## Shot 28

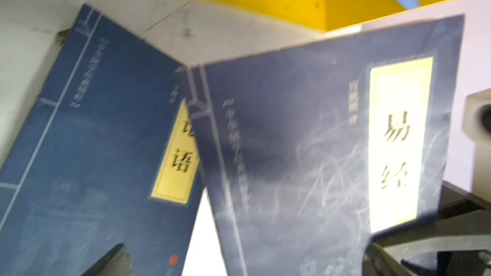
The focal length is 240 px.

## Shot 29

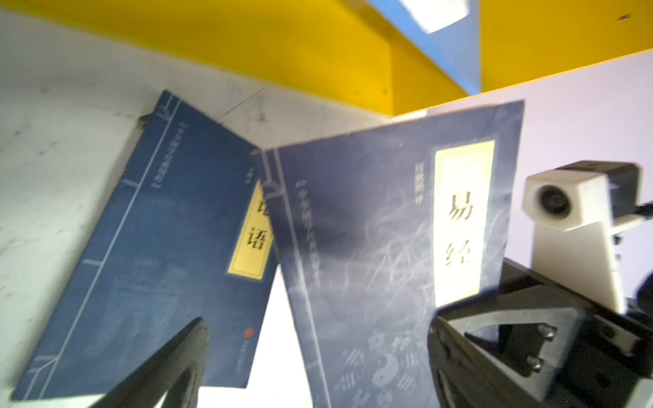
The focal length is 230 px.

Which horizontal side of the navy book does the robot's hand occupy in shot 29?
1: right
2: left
1
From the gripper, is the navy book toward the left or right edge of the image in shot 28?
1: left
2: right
1
